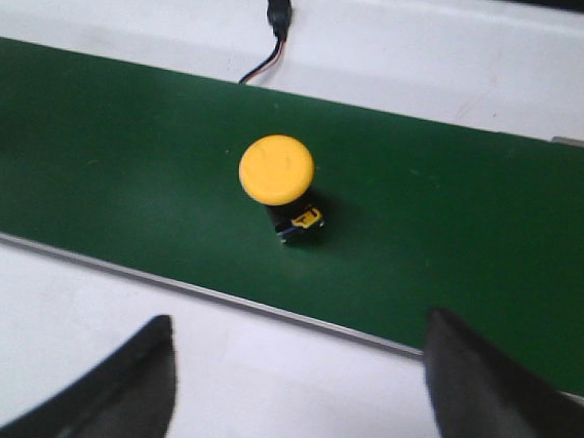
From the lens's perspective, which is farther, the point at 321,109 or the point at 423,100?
the point at 423,100

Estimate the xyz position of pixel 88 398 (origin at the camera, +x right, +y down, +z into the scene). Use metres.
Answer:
(-0.032, 0.028, 0.081)

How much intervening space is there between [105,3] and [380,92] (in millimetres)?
278

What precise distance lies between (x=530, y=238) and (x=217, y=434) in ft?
0.792

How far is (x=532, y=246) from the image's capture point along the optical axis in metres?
0.297

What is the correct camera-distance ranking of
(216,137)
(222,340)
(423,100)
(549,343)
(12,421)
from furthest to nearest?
(423,100) → (222,340) → (216,137) → (549,343) → (12,421)

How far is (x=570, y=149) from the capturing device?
0.313 m

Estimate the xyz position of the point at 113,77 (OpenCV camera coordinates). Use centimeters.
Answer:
(-13.0, -10.3, 37.1)

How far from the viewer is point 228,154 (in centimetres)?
33.9

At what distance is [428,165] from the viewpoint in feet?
1.052

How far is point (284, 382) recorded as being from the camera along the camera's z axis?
356mm

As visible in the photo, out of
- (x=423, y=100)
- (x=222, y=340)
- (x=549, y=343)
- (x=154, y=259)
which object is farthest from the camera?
(x=423, y=100)

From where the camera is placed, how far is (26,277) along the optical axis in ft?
1.333

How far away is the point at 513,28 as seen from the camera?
42.5cm

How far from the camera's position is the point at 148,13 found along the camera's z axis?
47.4 centimetres

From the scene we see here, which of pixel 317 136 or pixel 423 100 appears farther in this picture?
pixel 423 100

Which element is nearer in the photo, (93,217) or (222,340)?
(93,217)

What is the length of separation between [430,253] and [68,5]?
16.44 inches

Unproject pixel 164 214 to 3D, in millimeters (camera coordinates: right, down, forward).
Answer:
(-83, -3, 331)

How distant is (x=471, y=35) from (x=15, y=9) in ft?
1.405

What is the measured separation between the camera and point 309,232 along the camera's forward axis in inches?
12.40

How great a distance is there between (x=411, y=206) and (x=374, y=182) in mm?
28

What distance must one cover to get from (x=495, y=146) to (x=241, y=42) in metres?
0.244
